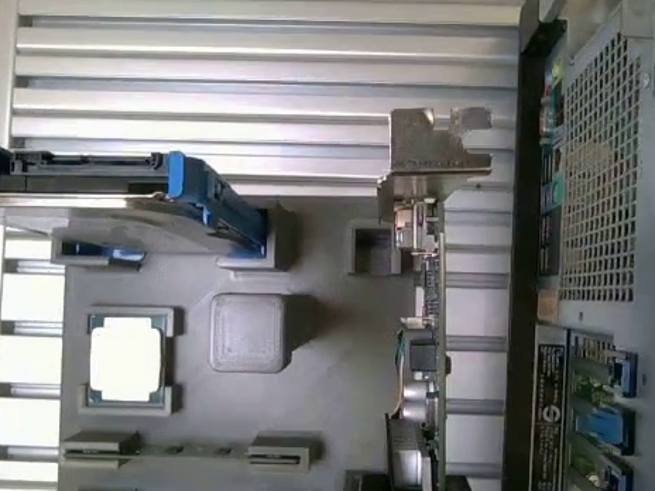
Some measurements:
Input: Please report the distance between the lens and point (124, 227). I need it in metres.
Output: about 0.256 m
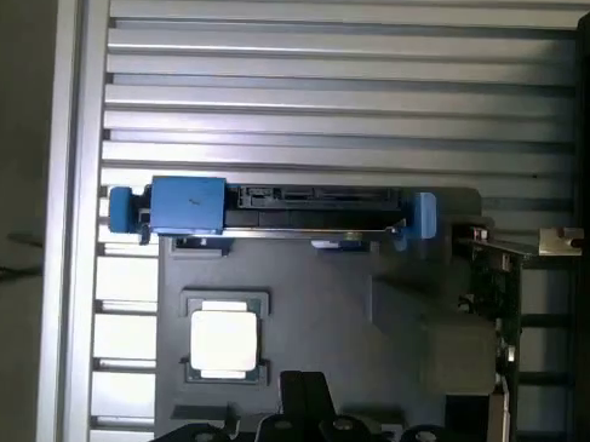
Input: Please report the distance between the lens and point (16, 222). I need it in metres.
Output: about 1.154 m
